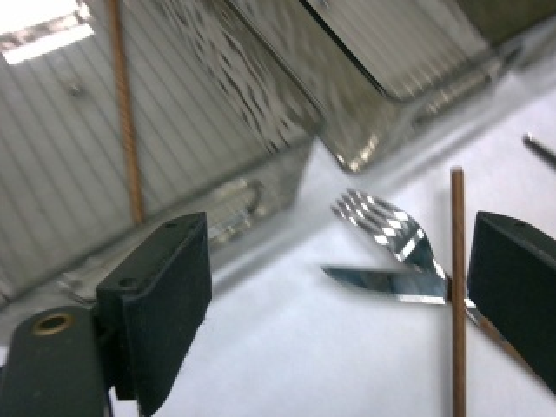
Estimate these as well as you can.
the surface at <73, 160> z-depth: 8.7 inches
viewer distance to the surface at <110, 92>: 9.4 inches
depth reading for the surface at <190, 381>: 7.3 inches
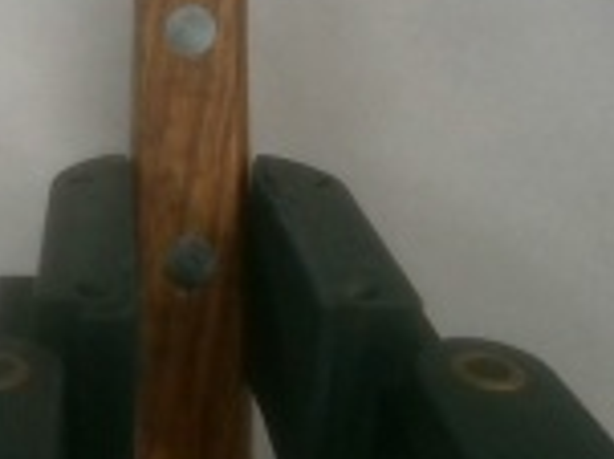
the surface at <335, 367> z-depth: 2.9 inches
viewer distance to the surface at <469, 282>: 5.5 inches
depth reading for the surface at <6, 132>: 5.1 inches
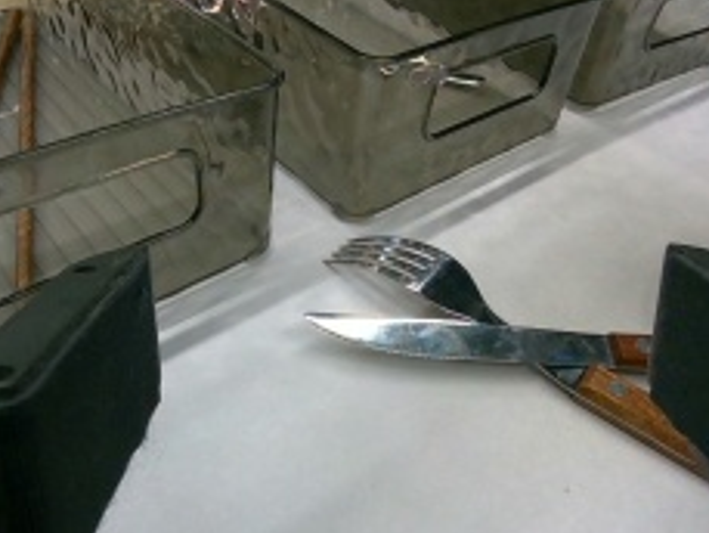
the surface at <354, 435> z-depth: 8.3 inches
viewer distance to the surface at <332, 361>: 9.1 inches
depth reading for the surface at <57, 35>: 14.3 inches
